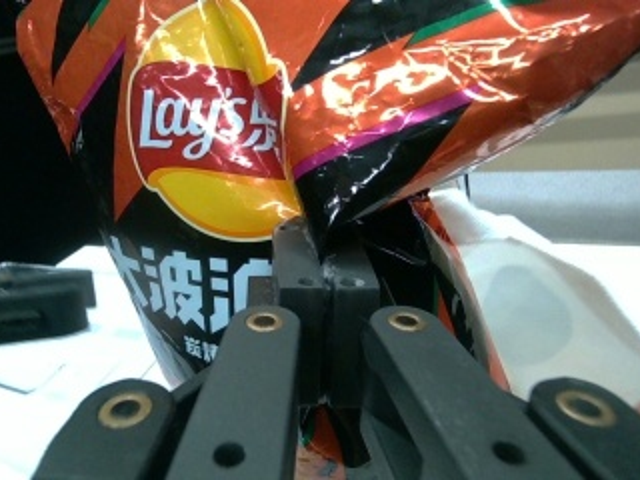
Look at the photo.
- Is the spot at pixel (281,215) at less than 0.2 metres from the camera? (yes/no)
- Yes
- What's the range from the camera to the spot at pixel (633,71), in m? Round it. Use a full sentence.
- In this image, the depth of the spot at pixel (633,71) is roughly 1.29 metres.
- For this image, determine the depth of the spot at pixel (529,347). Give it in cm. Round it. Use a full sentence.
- From where the picture was taken, the spot at pixel (529,347) is about 28 centimetres away.
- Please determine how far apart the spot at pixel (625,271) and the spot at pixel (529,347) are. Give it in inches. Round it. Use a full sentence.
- A string stretched from the spot at pixel (625,271) to the spot at pixel (529,347) would measure 10 inches.
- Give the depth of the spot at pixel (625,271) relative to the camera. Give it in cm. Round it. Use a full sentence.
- Seen from the camera, the spot at pixel (625,271) lies at a depth of 47 centimetres.
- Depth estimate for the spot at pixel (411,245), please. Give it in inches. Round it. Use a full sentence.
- Along the camera's viewing axis, the spot at pixel (411,245) is 5 inches out.
